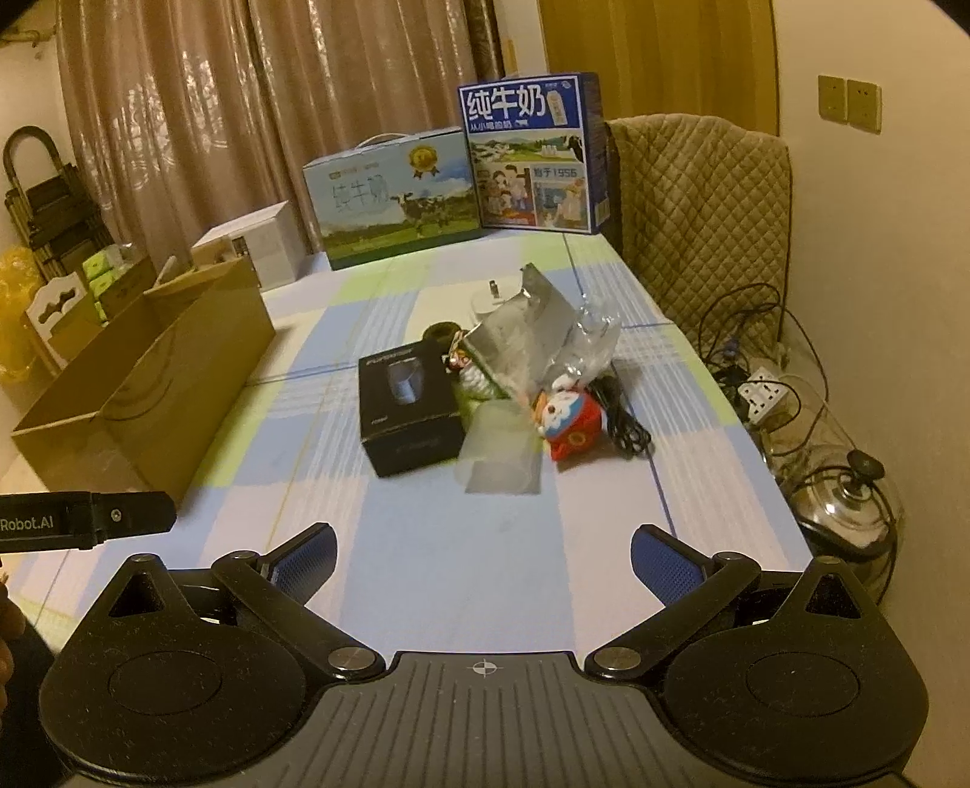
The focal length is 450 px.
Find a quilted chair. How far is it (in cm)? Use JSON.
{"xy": [698, 207], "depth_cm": 74.5}
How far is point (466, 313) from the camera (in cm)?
56.0
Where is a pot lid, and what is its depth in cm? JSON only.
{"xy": [849, 485], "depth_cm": 42.1}
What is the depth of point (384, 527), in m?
0.324
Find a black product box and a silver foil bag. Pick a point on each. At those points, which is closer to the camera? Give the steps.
Black product box: pixel (410, 413), depth ~ 34.9 cm
Silver foil bag: pixel (522, 328), depth ~ 39.8 cm
Depths: 34.9 < 39.8
Closer to the camera: black product box
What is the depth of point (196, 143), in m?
1.288
